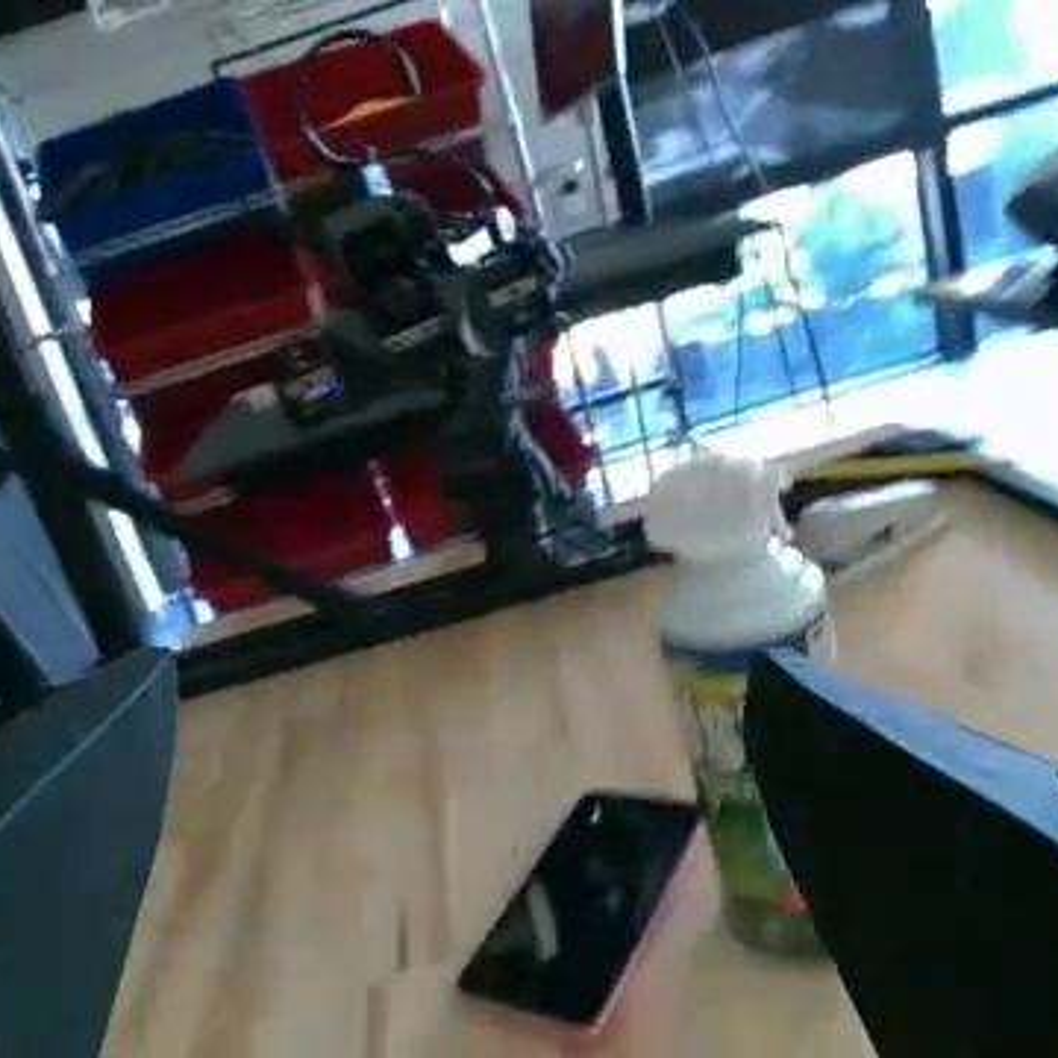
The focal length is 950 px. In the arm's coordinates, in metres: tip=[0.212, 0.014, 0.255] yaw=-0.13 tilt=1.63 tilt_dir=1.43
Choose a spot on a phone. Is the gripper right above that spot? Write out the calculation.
Phone: pixel (551, 965)
Where the gripper would land: below the image
Gap right in the image ~ -0.021 m
Gap up in the image ~ 0.250 m
Image right, in the arm's axes = (cos(yaw), sin(yaw)) = (cos(-0.13), sin(-0.13)) = (0.992, -0.130)
Image up, in the arm's axes = (-sin(yaw), cos(yaw)) = (0.130, 0.992)
Move = gap right * image right + gap up * image up = -0.021 * (0.992, -0.130) + 0.250 * (0.130, 0.992) = (0.012, 0.251) m
Target = tip + move = (0.212, 0.014) + (0.012, 0.251) = (0.224, 0.265) m
Length of the move = sqrt(0.012**2 + 0.251**2) = 0.251 m
Lined up (within 0.02 m)? 0.251 >= 0.02, so no
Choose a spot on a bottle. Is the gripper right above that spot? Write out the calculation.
Bottle: pixel (747, 603)
Where the gripper would land: below the image
Gap right in the image ~ 0.091 m
Gap up in the image ~ 0.226 m
Image right, in the arm's axes = (cos(yaw), sin(yaw)) = (cos(-0.13), sin(-0.13)) = (0.992, -0.130)
Image up, in the arm's axes = (-sin(yaw), cos(yaw)) = (0.130, 0.992)
Move = gap right * image right + gap up * image up = 0.091 * (0.992, -0.130) + 0.226 * (0.130, 0.992) = (0.120, 0.212) m
Target = tip + move = (0.212, 0.014) + (0.120, 0.212) = (0.332, 0.226) m
Length of the move = sqrt(0.120**2 + 0.212**2) = 0.244 m
Lined up (within 0.02 m)? 0.244 >= 0.02, so no
